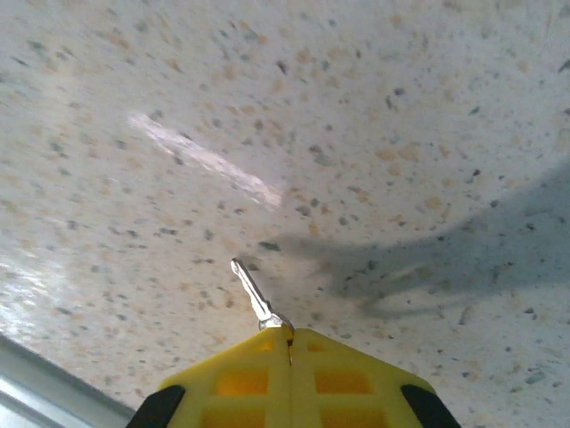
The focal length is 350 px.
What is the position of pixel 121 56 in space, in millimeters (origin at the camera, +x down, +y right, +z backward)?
(-40, -41, -86)

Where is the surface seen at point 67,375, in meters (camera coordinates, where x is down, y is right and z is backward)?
(0.065, -0.089, -0.141)

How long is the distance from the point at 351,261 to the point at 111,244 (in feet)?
0.243

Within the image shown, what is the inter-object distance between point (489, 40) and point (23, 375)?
0.649ft

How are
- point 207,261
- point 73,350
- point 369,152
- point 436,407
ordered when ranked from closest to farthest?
point 436,407, point 369,152, point 207,261, point 73,350

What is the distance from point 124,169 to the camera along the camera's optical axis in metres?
0.098

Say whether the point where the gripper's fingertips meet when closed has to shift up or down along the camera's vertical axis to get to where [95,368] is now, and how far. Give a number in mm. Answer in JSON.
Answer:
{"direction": "down", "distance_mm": 24}

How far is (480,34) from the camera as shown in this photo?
0.222 ft

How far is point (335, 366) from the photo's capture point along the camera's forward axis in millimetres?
72

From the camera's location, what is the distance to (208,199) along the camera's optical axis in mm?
95

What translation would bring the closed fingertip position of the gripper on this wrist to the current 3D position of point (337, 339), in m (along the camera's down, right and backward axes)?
(0.001, 0.014, -0.010)

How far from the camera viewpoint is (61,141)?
0.099m

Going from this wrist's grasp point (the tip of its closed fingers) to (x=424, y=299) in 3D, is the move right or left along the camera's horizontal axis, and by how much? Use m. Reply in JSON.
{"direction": "right", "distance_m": 0.035}

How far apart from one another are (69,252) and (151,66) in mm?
69

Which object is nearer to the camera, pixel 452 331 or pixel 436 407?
pixel 436 407

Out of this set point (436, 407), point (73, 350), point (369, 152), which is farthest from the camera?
point (73, 350)

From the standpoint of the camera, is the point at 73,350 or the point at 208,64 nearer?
the point at 208,64

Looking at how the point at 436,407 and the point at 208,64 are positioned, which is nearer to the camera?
the point at 436,407

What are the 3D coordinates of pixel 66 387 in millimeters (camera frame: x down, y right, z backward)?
(71, -92, -144)

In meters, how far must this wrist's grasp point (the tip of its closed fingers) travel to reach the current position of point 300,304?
0.013

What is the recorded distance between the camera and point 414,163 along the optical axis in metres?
0.080

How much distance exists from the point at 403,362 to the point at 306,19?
0.307 feet

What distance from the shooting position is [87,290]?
0.119m

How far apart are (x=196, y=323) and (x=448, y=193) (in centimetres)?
8.5

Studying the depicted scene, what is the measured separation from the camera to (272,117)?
83 millimetres

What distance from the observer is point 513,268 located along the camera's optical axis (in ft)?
0.274

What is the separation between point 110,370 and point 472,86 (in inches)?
5.88
